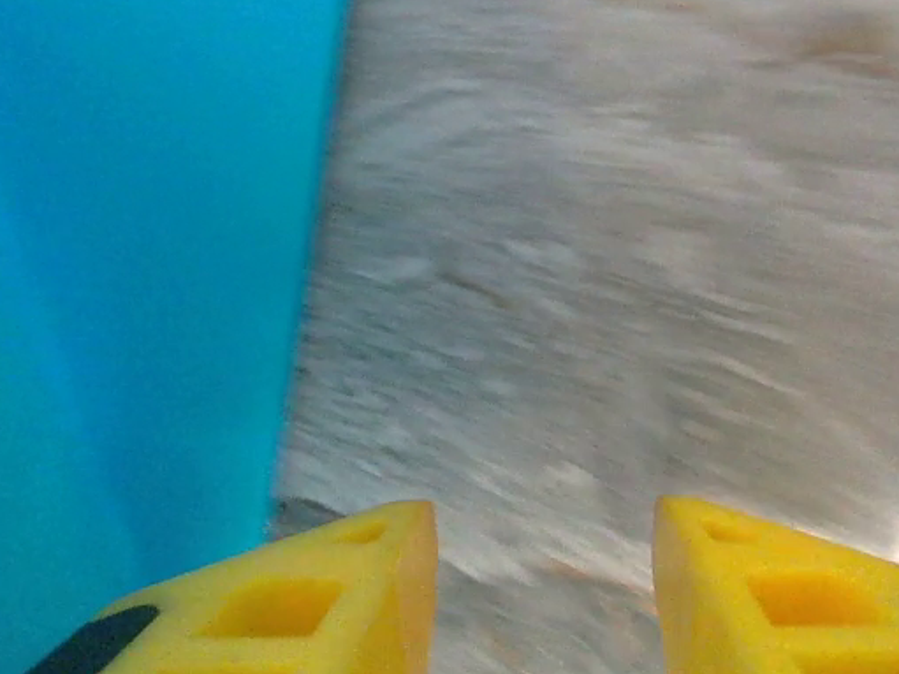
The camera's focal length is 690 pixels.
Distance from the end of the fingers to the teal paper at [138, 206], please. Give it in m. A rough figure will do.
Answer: It measures 0.08 metres.
